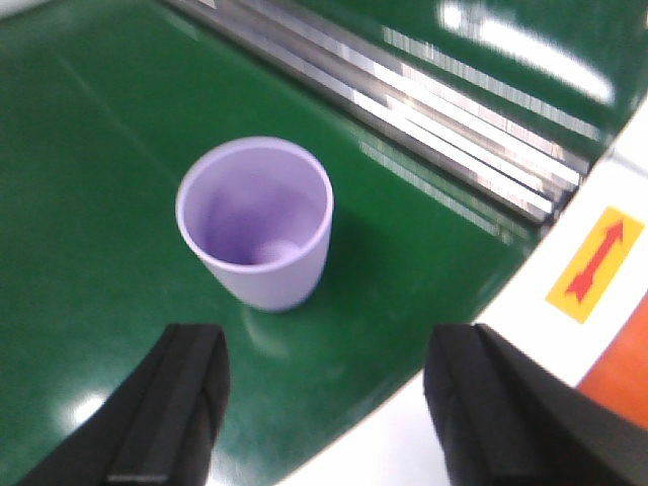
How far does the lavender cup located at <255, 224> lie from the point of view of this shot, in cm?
31.8
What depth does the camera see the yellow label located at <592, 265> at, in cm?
28.7
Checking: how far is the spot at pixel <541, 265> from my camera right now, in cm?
28.8
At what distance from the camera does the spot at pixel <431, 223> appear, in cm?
34.8
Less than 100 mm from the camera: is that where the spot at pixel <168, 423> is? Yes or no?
yes
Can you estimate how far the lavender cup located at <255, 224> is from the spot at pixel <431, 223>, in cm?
12.2
